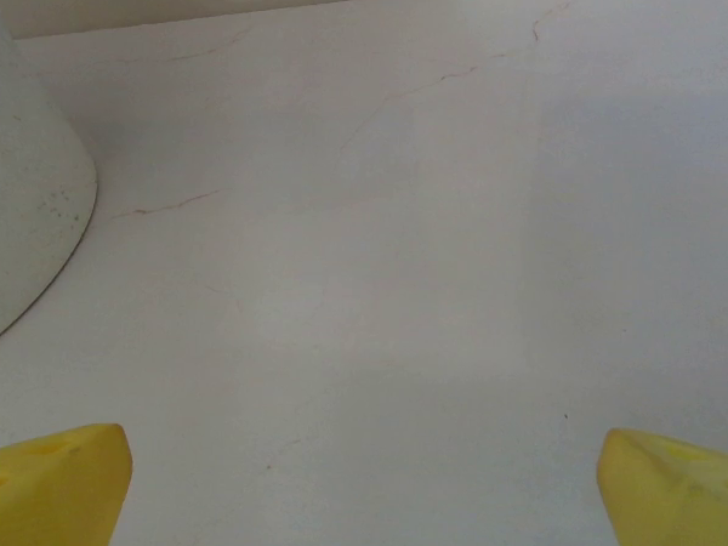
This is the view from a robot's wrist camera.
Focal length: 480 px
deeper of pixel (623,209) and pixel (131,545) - pixel (623,209)
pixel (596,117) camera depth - 0.238 meters
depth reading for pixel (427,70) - 0.293 meters
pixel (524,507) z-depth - 0.136 meters
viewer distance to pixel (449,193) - 0.222 meters
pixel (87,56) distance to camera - 0.395 meters
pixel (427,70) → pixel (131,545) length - 0.280 meters
